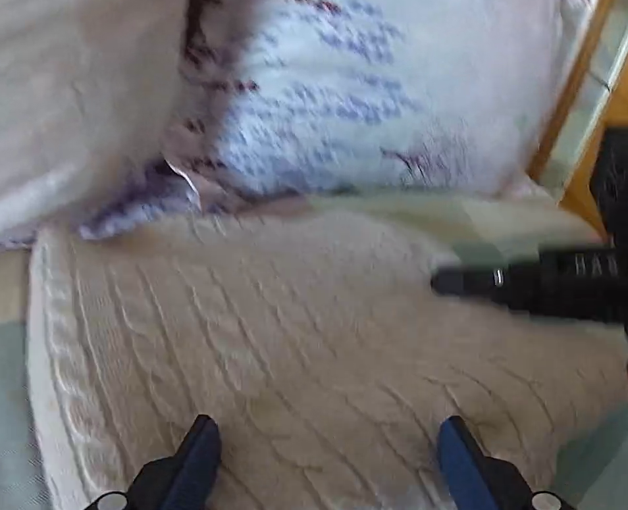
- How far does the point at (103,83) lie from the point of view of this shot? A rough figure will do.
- 8 inches.
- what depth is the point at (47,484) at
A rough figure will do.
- 4 inches.
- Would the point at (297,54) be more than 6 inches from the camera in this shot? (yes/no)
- Yes.
